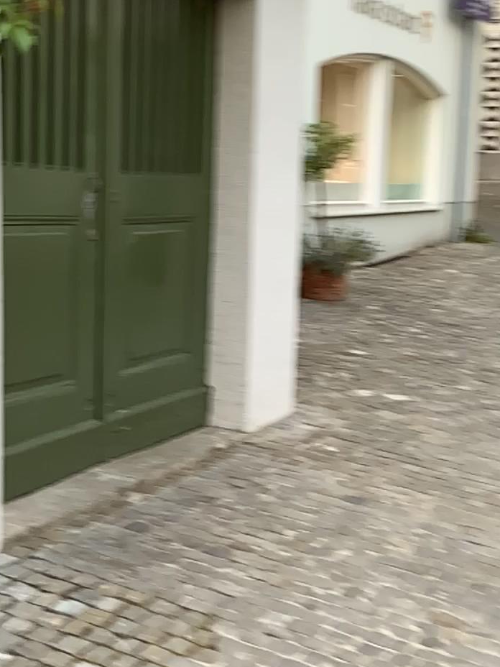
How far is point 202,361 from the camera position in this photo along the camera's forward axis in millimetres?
4882

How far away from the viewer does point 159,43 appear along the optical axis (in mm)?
4351

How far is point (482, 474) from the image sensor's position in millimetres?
4625

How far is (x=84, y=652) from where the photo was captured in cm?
286

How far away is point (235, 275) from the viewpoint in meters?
4.82

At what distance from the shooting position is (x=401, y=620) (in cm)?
321

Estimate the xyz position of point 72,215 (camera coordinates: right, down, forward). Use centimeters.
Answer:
(-61, -40, 398)

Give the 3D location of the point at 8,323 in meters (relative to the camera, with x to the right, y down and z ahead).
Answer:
(-0.77, -0.03, 3.70)

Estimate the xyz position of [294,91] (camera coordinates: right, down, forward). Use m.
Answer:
(0.19, -1.02, 4.88)

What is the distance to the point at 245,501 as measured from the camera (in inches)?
161

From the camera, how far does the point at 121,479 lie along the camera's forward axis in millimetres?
4135

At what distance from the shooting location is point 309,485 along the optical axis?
4.32m
